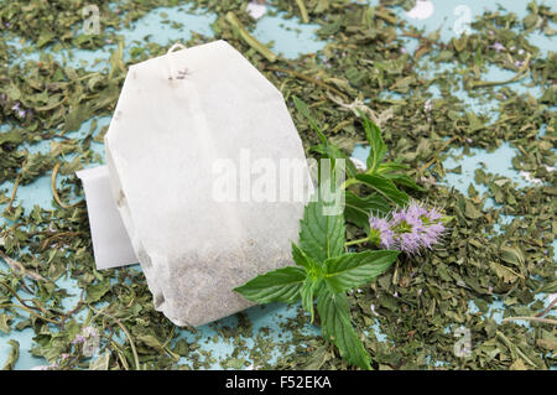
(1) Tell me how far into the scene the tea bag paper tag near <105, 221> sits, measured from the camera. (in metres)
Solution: 0.23 metres.
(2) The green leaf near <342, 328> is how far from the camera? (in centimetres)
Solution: 21 centimetres.
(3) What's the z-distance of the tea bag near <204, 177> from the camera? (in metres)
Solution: 0.21 metres.
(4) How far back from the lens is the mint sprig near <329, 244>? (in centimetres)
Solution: 21 centimetres.
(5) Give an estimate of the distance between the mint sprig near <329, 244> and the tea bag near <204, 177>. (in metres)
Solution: 0.03 metres.
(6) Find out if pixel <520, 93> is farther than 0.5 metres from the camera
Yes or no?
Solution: No.
